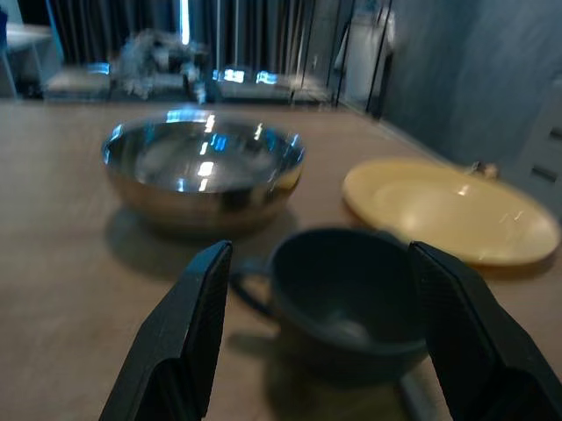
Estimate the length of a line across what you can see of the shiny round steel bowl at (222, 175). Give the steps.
Physical span ≈ 14.8 cm
Opposite edges: (103, 157), (294, 187)
Span in the image = sqrt((294 - 103)^2 + (187 - 157)^2) = 193 px
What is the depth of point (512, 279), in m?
0.287
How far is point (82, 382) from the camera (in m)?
0.179
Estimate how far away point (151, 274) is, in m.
0.250
